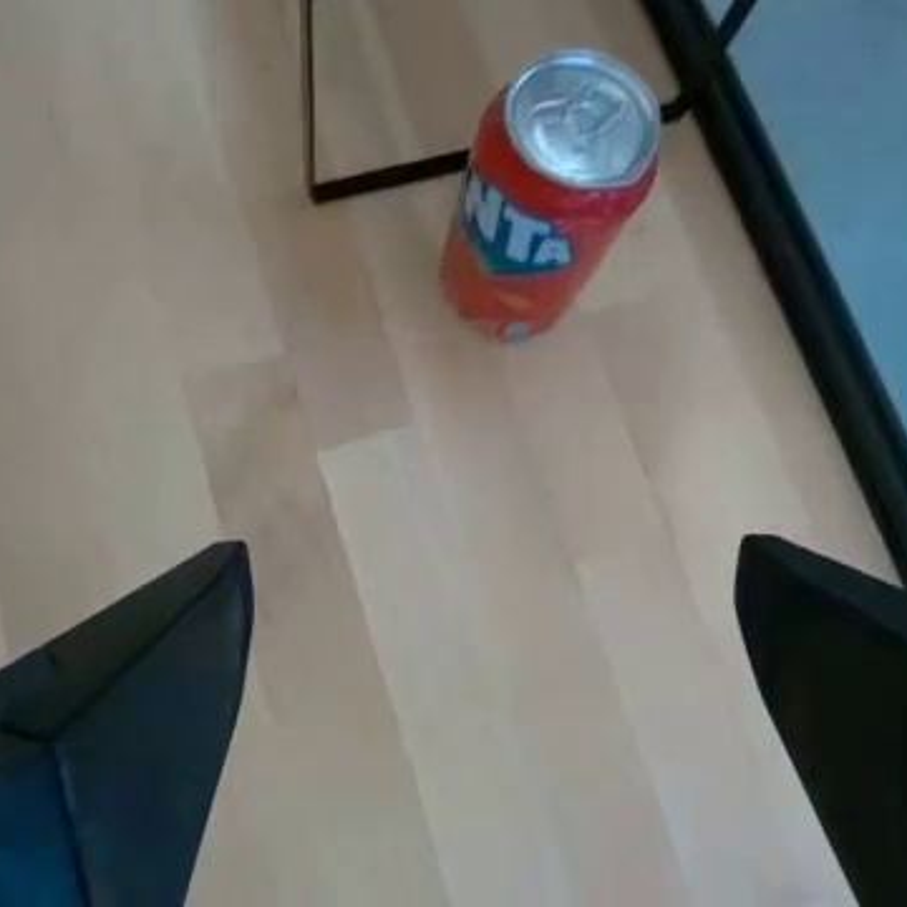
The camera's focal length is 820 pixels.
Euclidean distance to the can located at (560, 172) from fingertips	201 millimeters
